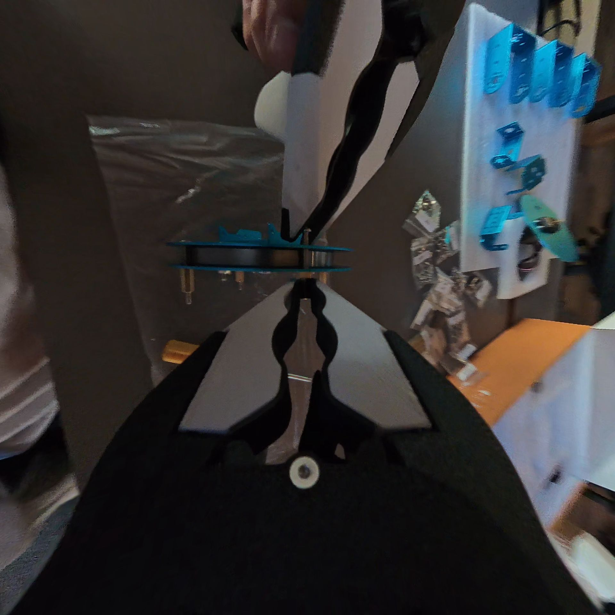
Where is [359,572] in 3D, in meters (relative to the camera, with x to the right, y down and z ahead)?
(0.008, 0.041, 0.040)

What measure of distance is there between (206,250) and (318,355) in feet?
0.602

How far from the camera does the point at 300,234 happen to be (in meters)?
0.132

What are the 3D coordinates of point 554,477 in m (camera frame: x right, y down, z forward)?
(0.446, 0.307, 0.466)

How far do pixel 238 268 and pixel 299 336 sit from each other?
0.496 ft

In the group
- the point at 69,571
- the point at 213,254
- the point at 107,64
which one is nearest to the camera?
the point at 69,571

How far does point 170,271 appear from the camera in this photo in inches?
8.12

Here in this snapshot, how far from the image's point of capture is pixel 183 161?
200mm

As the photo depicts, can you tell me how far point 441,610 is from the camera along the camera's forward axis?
0.036 metres

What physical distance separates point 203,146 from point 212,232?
0.216 feet

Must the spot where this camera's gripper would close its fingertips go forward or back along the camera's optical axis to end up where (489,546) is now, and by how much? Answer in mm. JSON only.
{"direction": "back", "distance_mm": 110}

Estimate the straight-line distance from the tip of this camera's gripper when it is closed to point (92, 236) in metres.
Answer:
0.158

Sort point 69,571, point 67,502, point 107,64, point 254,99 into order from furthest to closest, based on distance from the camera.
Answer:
1. point 67,502
2. point 254,99
3. point 107,64
4. point 69,571

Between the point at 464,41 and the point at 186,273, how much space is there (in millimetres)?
423

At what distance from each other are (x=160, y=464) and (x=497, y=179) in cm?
48.1

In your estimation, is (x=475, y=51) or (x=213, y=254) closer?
(x=213, y=254)

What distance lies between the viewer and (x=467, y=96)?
32.0 centimetres

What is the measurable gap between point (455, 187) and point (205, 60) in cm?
30.5

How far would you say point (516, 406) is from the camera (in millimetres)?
365

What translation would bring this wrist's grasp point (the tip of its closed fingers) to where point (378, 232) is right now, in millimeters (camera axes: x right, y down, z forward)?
(81, -70, 140)

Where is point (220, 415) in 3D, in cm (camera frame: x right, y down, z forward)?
(-2.2, 2.8, 6.6)

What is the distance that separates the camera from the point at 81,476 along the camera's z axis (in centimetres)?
19.8

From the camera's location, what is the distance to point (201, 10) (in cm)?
19.3

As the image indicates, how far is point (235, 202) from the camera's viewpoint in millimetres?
221

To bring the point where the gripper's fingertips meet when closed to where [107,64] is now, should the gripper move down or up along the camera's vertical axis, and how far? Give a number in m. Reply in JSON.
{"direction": "up", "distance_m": 0.149}

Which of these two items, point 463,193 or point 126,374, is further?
point 463,193

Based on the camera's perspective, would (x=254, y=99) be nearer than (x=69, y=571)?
No
